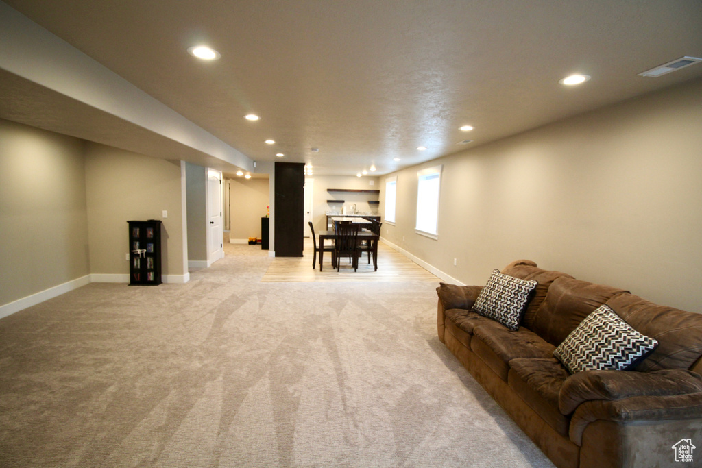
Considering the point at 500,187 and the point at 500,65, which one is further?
the point at 500,187

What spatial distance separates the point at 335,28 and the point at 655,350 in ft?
8.24

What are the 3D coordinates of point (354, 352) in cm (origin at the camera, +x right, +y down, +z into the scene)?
(4, 115, 303)

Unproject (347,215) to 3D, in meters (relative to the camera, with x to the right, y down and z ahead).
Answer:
(-0.13, -0.66, 11.14)

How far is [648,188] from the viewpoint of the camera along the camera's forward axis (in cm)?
236

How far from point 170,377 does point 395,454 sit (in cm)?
187

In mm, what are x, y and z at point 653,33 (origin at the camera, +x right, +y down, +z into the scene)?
(1491, -986, 1535)

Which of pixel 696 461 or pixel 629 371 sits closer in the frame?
pixel 696 461

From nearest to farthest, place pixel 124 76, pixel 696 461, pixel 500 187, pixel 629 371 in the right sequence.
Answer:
pixel 696 461 → pixel 629 371 → pixel 124 76 → pixel 500 187

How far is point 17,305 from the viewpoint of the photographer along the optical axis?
3748 mm

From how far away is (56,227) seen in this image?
4.33 metres

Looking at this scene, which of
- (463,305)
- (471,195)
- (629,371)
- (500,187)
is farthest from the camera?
(471,195)

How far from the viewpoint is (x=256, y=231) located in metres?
9.69

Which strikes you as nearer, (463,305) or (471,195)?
(463,305)

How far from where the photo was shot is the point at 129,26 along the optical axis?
1621 millimetres

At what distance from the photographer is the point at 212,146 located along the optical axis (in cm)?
451

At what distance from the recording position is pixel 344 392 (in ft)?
7.90

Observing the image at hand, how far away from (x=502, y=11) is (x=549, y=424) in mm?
2189

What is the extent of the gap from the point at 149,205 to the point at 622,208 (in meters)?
6.10

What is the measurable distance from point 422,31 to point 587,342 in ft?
6.85

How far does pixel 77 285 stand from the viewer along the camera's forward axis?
4746 mm

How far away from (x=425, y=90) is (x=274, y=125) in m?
1.99

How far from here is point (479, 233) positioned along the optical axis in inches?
186
